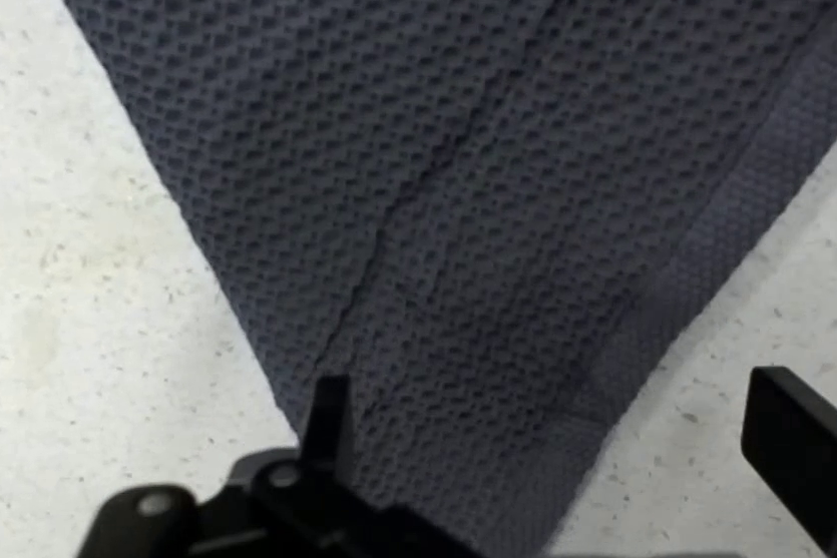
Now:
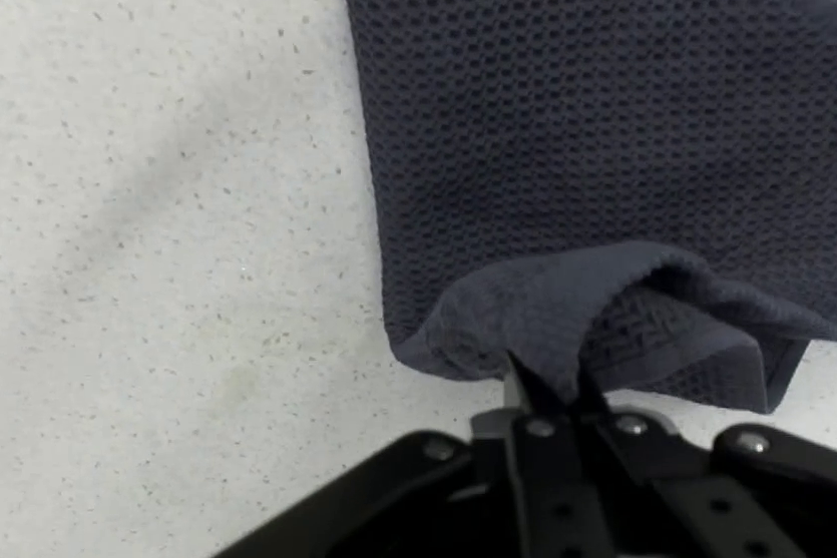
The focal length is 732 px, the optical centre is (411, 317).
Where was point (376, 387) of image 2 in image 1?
[202, 308]
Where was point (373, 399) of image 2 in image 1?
[206, 329]
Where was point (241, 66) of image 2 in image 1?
out of view
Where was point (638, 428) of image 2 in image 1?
on the gripper
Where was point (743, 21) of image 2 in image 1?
out of view
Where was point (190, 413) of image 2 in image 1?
[5, 386]
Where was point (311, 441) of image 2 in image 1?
[156, 407]
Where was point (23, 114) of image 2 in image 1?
out of view
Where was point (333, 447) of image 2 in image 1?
[186, 412]
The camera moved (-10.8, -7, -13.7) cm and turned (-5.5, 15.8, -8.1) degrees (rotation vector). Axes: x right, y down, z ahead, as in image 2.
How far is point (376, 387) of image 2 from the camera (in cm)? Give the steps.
In image 1: (202, 308)
Lens distortion: small
With the camera's turn undone = (202, 308) rotated by (5.5, -15.8, 8.1) degrees = (-35, 182)
Parallax in x = -35 - 376 = -411 px
Pixels from centre = -35 - 411 = -446 px
Depth = (focal length × move right - pixels from centre × move ahead) / parallax = (732 × (-10.8) - (-446) × (-13.7)) / (-411) = (-7905.6 - 6110.2) / (-411) = -14015.8 / (-411) = 34.1 cm
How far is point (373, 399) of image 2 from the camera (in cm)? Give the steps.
In image 1: (206, 329)
Lens distortion: small
With the camera's turn undone = (206, 329) rotated by (5.5, -15.8, 8.1) degrees = (-32, 207)
Parallax in x = -32 - 373 = -405 px
Pixels from centre = -32 - 411 = -443 px
Depth = (focal length × move right - pixels from centre × move ahead) / parallax = (732 × (-10.8) - (-443) × (-13.7)) / (-405) = (-7905.6 - 6069.1) / (-405) = -13974.7 / (-405) = 34.5 cm
